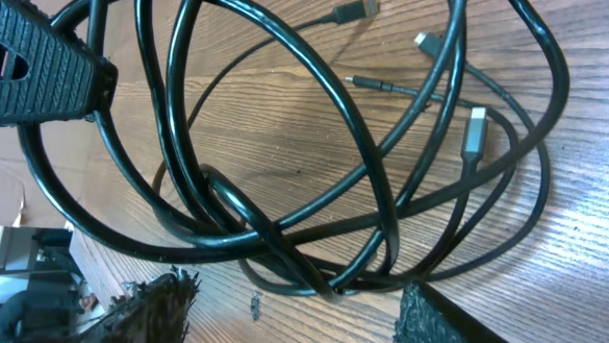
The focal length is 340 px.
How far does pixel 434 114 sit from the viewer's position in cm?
23.4

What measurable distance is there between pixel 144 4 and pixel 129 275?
56.6cm

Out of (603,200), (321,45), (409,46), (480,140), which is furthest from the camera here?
(321,45)

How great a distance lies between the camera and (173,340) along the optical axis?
0.083 metres

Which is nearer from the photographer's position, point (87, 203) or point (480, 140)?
point (480, 140)

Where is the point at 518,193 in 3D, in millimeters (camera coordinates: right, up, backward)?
(121, -12, -193)

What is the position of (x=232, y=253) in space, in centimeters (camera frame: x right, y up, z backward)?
(-2.1, -2.5, -10.1)

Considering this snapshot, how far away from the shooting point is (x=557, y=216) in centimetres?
17.9

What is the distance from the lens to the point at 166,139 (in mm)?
98

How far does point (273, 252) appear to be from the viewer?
100 millimetres

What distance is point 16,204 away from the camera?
2.478ft

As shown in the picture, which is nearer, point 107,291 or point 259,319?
point 259,319

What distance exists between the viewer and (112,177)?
69.0 centimetres

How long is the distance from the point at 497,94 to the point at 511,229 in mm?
82

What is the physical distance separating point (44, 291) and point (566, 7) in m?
3.518

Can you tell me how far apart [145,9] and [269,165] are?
0.847 feet

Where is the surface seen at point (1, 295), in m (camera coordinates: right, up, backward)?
(-2.328, -0.953, -2.537)

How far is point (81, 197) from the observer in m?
0.834

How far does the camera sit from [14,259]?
9.314 feet

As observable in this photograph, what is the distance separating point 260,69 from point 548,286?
0.323 m

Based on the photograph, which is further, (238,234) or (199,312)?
(199,312)

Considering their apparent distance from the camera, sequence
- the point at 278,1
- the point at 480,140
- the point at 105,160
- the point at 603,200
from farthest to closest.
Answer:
the point at 105,160
the point at 278,1
the point at 480,140
the point at 603,200

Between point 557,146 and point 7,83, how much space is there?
0.233m
